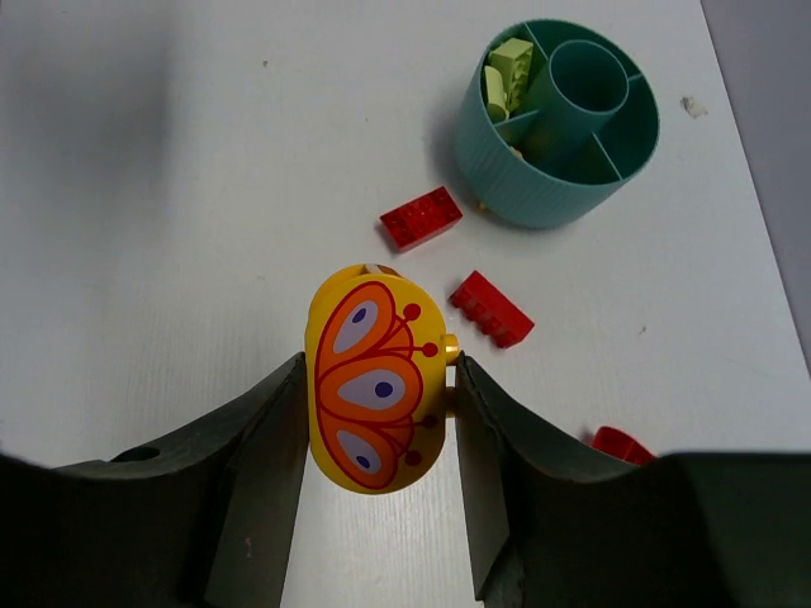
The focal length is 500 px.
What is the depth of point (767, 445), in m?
0.433
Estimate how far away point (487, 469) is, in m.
0.092
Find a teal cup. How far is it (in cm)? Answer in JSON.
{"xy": [581, 133], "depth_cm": 36.0}
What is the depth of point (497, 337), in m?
0.402
